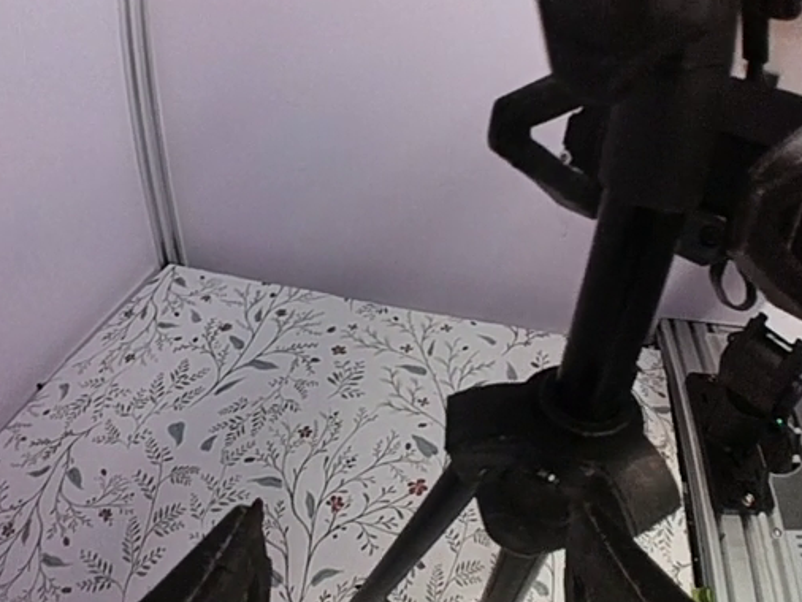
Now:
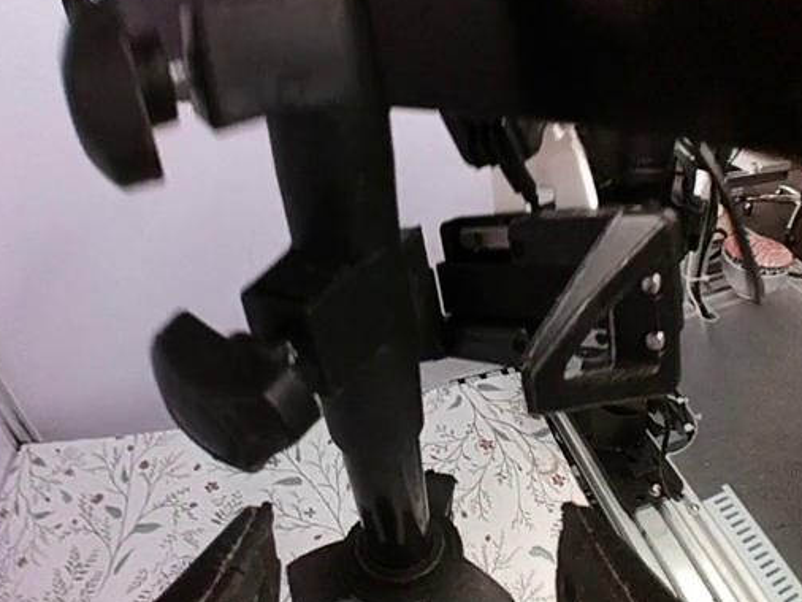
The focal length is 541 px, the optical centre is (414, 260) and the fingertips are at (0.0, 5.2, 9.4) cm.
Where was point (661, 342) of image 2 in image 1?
out of view
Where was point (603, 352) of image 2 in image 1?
[779, 241]
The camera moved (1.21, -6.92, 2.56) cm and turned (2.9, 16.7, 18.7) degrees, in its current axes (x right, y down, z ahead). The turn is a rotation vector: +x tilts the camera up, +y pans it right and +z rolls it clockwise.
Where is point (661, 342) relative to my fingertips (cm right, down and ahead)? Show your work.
Same point in image 1: out of view, so can't triangulate
Depth by eye ≈ 17.1 cm
Right of the camera ≈ 8.5 cm
Down from the camera ≈ 2.8 cm
Offset = (right, down, depth) - fingertips = (8.5, 2.8, 17.1) - (0.0, 5.2, 9.4) = (8.5, -2.4, 7.7) cm
Between the fingers? no
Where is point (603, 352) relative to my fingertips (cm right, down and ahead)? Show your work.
Same point in image 1: (779, 241)
Lens distortion: too large to triangulate
Depth by eye ≈ 17.6 cm
Right of the camera ≈ 6.4 cm
Down from the camera ≈ 3.2 cm
Offset = (right, down, depth) - fingertips = (6.4, 3.2, 17.6) - (0.0, 5.2, 9.4) = (6.4, -2.0, 8.2) cm
Between the fingers? no
